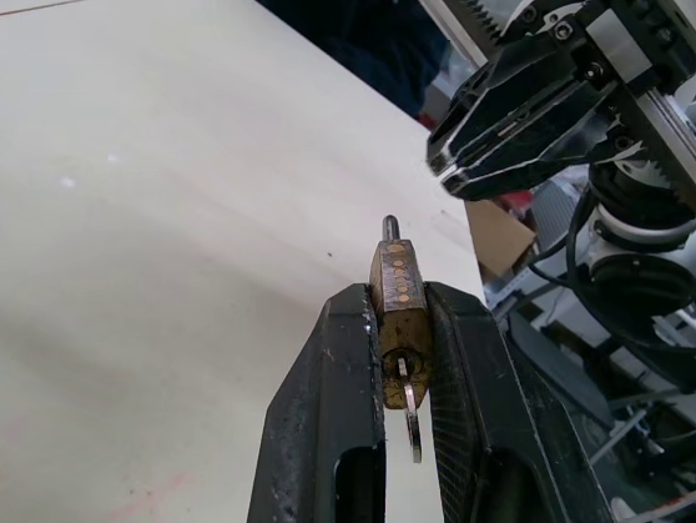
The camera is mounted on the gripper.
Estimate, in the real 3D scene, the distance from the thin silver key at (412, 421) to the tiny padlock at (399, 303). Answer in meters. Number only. 0.02
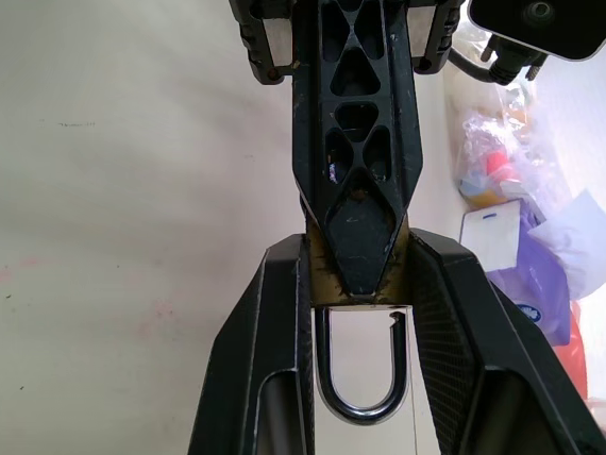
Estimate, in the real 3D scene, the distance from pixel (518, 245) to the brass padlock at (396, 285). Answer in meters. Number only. 0.30
